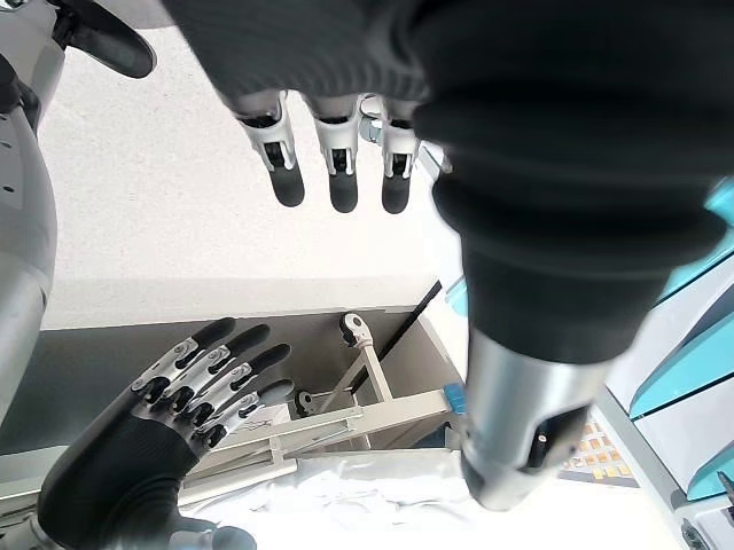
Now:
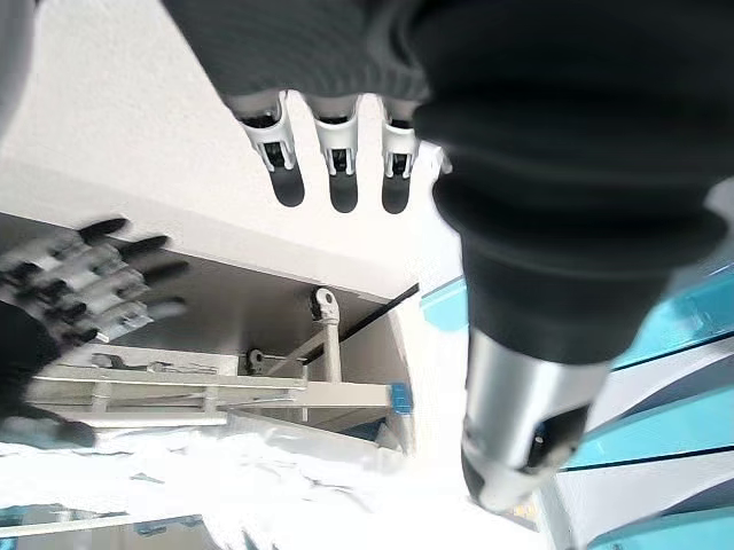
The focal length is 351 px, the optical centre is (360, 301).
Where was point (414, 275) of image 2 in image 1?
[433, 274]
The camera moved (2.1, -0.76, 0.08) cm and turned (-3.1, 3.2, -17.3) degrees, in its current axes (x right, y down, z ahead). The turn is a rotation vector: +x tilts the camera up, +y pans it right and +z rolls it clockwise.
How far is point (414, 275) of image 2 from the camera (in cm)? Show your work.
Same point in image 1: (433, 274)
Lens distortion: small
With the camera's turn undone = (433, 274) rotated by (3.1, -3.2, 17.3) degrees = (421, 275)
Disparity in x = 421 - 414 = 7 px, too small to triangulate
Depth ≈ 151.6 cm
